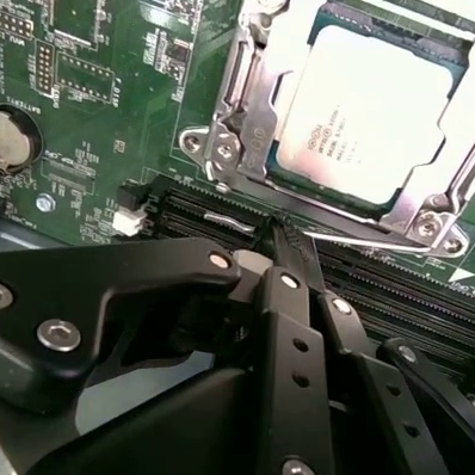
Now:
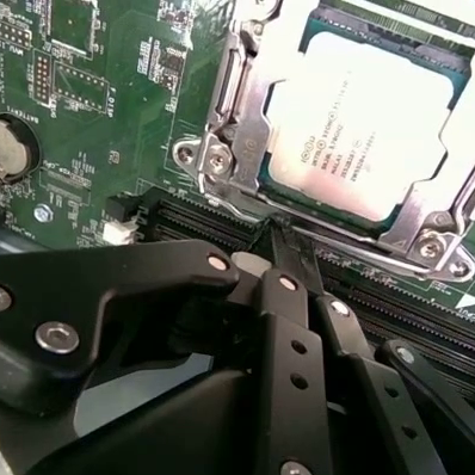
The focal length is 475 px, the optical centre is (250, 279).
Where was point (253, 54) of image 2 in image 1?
[262, 46]
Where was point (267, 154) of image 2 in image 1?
[275, 142]
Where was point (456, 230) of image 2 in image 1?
[452, 210]
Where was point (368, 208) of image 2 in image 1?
[370, 191]
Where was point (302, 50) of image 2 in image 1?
[310, 43]
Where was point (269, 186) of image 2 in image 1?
[274, 172]
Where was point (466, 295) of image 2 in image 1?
[458, 269]
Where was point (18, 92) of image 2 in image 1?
[19, 83]
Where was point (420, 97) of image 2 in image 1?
[420, 87]
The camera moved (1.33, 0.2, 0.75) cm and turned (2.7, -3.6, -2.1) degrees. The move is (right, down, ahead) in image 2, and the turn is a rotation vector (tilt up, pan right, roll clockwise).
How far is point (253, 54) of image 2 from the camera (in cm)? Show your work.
Match in image 1: (262, 46)
Lens distortion: small
With the camera's turn undone = (262, 46) rotated by (-2.7, 3.6, 2.1) degrees = (299, 73)
Disparity in x = 299 − 253 = 46 px
Pixels from centre = 299 − 250 = 49 px
Depth = (focal length × move right − pixels from centre × move ahead) / disparity = (475 × 1.33 − 49 × 0.75) / 46 = (631.75 − 36.75) / 46 = 595 / 46 = 12.9 cm
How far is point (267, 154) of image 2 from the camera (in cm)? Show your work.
Match in image 1: (275, 142)
Lens distortion: small
With the camera's turn undone = (275, 142) rotated by (-2.7, 3.6, 2.1) degrees = (309, 167)
Disparity in x = 309 − 267 = 42 px
Pixels from centre = 309 − 250 = 59 px
Depth = (focal length × move right − pixels from centre × move ahead) / disparity = (475 × 1.33 − 59 × 0.75) / 42 = (631.75 − 44.25) / 42 = 587.5 / 42 = 14.0 cm
